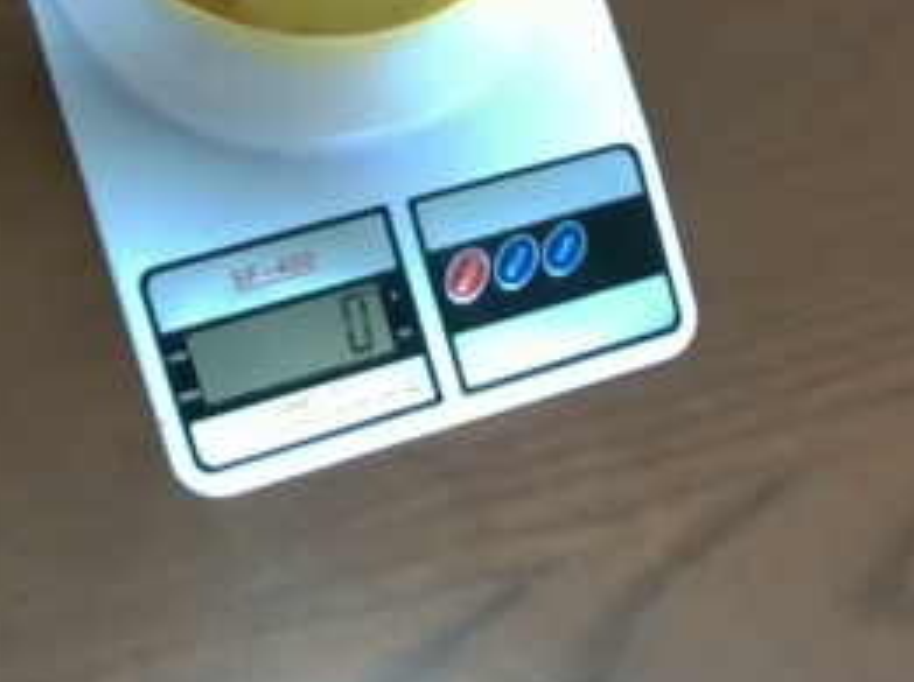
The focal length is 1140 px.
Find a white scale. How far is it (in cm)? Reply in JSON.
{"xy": [393, 243], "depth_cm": 30.9}
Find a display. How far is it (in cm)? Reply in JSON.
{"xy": [316, 334], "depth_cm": 30.4}
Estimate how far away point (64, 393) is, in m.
0.308
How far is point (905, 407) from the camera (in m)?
0.355
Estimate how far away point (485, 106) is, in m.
0.314
